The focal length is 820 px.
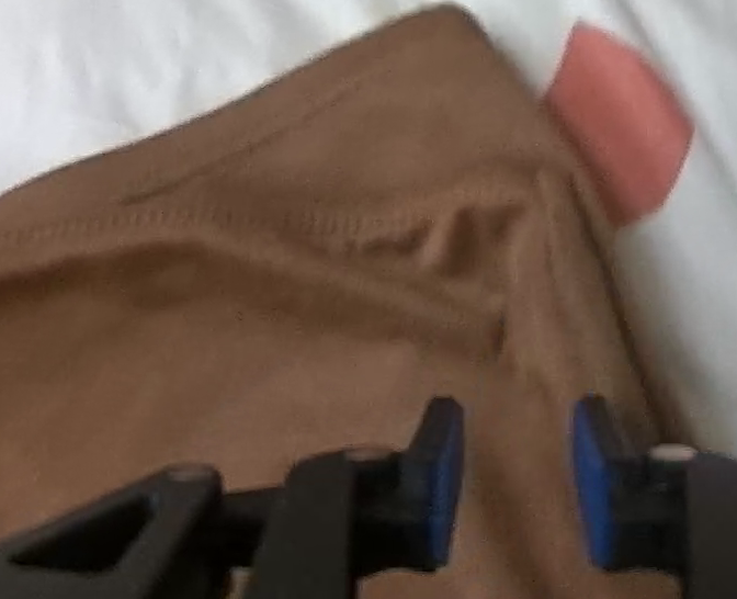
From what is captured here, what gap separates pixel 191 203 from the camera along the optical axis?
0.202m

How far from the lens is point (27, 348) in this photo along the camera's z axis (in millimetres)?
194

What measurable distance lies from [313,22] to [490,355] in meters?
0.120

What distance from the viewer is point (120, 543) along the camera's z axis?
0.082m

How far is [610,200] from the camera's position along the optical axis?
0.752 feet

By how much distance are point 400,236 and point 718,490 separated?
0.440 ft

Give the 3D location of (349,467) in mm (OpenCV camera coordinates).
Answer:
(-2, 19, 91)

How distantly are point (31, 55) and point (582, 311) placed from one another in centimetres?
18.8

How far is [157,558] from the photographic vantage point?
7.4 centimetres

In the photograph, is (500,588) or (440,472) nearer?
(440,472)

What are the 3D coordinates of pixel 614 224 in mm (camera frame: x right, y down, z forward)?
(71, -22, 228)

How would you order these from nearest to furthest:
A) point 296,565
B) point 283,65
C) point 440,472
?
1. point 296,565
2. point 440,472
3. point 283,65

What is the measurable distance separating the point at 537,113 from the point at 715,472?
0.148 meters

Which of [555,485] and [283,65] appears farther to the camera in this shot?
[283,65]

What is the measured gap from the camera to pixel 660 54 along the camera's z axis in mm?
237

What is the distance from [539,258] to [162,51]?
134 mm

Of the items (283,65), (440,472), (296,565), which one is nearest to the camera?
(296,565)

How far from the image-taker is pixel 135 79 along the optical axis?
0.240 metres

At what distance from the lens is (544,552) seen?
19.8cm

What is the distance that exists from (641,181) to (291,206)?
0.104 meters

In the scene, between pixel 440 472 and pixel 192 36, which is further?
pixel 192 36

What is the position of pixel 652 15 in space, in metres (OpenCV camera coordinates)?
(0.090, -0.092, 0.240)

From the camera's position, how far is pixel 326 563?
0.237 feet
